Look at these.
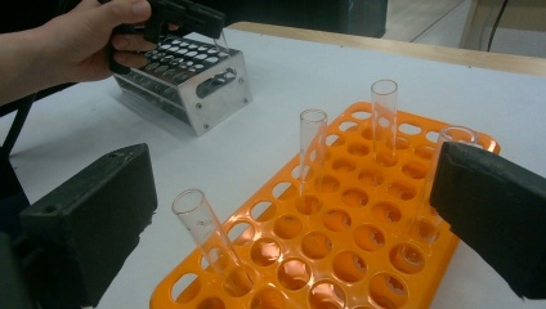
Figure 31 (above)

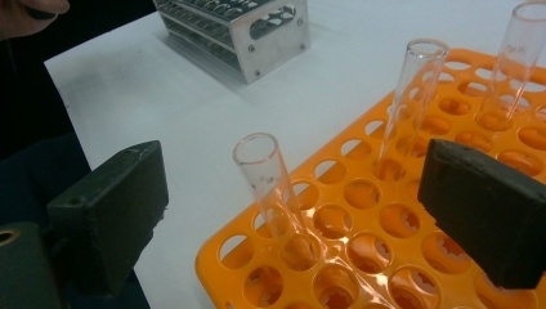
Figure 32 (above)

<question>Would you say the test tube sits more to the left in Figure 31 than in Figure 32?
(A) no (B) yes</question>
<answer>B</answer>
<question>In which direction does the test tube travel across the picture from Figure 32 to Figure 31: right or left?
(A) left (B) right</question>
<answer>A</answer>
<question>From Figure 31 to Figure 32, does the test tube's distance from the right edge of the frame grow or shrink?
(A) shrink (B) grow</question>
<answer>A</answer>
